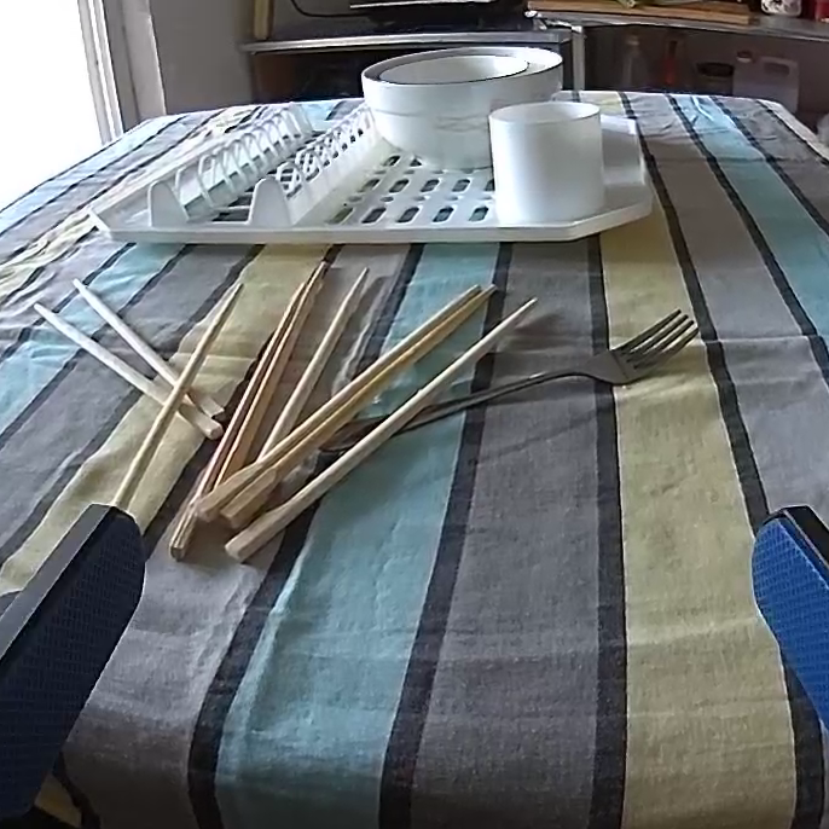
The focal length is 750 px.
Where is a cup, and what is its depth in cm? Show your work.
Location: (544, 140)
Endpoints: (494, 167), (602, 157)
Size in pixels = sqrt((602 - 494)^2 + (167 - 157)^2) = 108 px
Real size ≈ 6.3 cm
Depth = focal length * real size / size in pixels = 750 * 6.3 / 108 = 43.8 cm
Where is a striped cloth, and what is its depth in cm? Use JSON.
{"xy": [497, 687], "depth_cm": 17.7}
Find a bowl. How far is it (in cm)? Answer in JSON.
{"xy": [430, 103], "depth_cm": 49.9}
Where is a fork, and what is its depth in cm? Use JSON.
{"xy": [665, 337], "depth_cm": 32.9}
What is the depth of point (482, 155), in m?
0.532
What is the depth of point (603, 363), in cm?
31.5
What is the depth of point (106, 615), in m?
0.092
